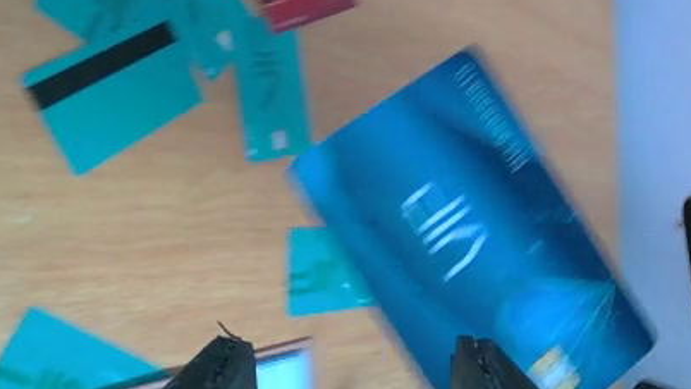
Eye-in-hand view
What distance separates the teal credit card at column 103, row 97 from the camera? 33.3 cm
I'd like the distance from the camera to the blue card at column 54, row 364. 30.5 cm
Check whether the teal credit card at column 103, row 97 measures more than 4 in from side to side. no
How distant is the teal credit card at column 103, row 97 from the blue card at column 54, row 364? 12.7 cm
